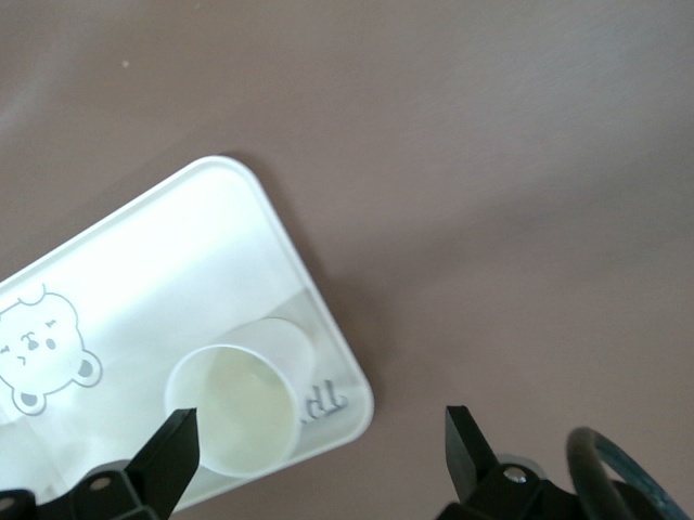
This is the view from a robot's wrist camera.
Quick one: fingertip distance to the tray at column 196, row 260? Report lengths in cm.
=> 17.7 centimeters.
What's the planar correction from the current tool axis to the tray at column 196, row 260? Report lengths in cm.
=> 9.7 centimeters to the left and 4.5 centimeters up.
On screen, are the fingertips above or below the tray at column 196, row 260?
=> Below.
